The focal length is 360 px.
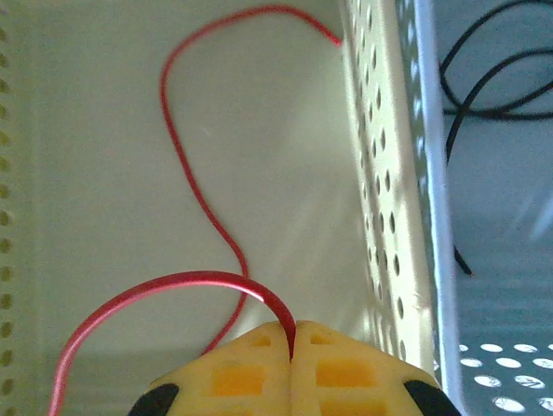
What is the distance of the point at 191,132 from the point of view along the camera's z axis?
8.12 inches

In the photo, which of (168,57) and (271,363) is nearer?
(271,363)

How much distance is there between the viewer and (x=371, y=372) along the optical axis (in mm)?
68

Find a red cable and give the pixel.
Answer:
(182, 278)

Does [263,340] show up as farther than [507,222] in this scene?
No

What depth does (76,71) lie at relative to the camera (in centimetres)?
21.7

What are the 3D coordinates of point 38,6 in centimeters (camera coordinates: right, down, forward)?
(-14.0, -11.9, 21.4)

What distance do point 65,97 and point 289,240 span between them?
159 mm

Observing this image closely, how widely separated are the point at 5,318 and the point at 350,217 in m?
0.192

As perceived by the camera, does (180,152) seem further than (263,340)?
Yes

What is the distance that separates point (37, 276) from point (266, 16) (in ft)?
0.657

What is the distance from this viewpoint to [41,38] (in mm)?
220

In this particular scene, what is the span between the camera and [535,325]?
0.178m

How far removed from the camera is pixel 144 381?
8.07 inches

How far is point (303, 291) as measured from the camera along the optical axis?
19.4cm

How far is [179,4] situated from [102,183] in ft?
0.371

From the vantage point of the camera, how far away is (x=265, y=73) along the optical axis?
202 millimetres

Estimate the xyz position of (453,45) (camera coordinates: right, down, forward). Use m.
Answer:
(0.093, -0.085, 0.186)
